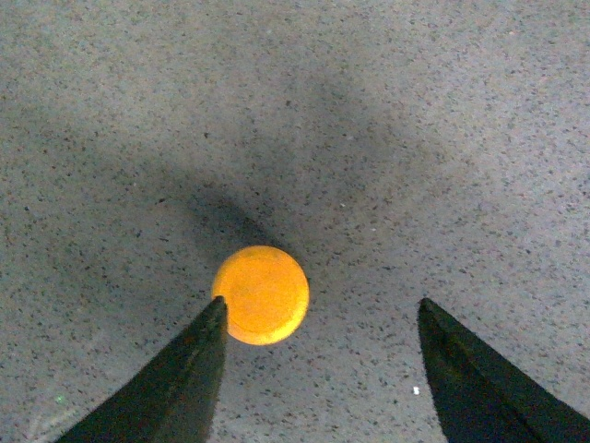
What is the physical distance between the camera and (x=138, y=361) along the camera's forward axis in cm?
20.8

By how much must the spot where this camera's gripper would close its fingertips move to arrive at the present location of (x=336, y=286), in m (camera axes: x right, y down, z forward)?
(0.017, 0.013, 0.115)

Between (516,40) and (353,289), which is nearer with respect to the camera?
(353,289)

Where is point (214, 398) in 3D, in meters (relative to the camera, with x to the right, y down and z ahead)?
(-0.019, 0.042, 0.088)

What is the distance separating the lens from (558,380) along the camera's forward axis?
20.4cm

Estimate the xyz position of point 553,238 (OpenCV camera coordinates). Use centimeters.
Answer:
(15.7, 0.8, 22.1)

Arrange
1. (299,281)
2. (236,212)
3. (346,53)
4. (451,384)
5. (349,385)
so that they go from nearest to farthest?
(451,384), (299,281), (349,385), (236,212), (346,53)

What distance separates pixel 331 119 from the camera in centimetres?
23.7

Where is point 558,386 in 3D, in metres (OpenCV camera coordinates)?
(0.148, 0.090, 0.204)

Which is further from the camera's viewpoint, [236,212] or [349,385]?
[236,212]

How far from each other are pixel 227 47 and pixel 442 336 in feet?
0.762

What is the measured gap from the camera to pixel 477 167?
0.755ft

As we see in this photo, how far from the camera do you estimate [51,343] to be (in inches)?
8.25

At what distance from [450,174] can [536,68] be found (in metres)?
0.100

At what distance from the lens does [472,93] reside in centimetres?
24.1

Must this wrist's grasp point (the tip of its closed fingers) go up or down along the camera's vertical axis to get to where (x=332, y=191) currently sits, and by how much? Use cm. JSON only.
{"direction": "up", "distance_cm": 4.4}

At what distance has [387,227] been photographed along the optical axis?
0.223m

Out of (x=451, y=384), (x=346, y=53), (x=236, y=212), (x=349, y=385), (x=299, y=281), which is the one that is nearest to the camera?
(x=451, y=384)

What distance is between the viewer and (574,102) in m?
0.239

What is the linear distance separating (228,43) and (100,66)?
8.7 cm

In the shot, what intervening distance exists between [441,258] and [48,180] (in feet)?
0.809

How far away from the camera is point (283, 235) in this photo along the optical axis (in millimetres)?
222

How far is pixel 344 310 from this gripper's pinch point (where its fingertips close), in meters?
0.117

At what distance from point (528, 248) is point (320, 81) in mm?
167

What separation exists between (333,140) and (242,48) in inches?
3.53

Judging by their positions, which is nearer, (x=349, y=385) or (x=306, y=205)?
(x=349, y=385)

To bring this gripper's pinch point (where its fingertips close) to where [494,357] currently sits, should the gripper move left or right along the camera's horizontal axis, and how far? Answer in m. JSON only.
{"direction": "right", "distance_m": 0.033}
